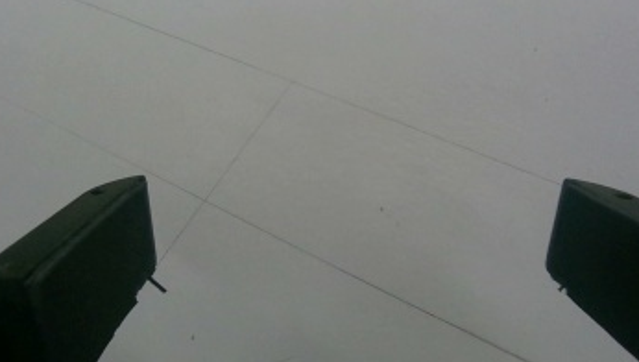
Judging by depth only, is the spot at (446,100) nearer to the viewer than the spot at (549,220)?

No.

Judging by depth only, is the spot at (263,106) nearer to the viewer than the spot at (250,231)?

No.

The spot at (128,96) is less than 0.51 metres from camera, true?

Yes.

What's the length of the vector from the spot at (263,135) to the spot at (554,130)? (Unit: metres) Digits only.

0.166

